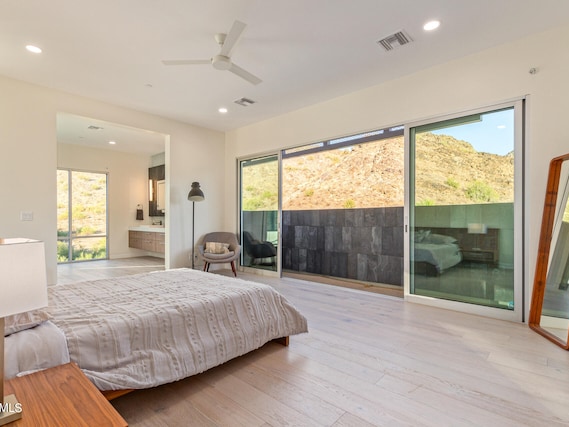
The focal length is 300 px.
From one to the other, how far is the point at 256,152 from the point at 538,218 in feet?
13.8

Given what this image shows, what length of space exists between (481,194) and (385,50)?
1903 mm

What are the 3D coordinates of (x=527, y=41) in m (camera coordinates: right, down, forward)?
(2.43, -1.72, 3.12)

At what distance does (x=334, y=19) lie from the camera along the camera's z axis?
275 centimetres

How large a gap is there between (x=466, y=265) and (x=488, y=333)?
0.85 m

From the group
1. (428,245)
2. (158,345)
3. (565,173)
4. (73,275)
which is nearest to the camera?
(158,345)

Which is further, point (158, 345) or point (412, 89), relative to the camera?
point (412, 89)

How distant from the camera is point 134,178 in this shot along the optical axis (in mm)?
7873

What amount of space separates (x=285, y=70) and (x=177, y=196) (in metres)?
3.00

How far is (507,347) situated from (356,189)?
161 inches

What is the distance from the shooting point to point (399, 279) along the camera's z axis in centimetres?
502

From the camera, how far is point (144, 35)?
2.88m

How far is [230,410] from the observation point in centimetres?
168

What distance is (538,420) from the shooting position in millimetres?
1664

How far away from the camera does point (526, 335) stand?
2.83 metres

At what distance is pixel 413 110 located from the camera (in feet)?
12.6

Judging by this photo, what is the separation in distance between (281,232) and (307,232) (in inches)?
35.1

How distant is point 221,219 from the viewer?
6.20 metres

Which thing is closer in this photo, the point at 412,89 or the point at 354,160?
the point at 412,89

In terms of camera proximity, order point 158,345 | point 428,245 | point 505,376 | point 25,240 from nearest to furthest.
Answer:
point 25,240 → point 158,345 → point 505,376 → point 428,245

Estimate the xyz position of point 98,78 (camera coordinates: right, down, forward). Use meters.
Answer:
(-2.37, -1.72, 3.73)

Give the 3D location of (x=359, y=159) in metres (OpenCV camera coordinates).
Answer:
(1.56, -1.13, 6.35)

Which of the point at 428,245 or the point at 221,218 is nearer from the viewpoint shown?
the point at 428,245
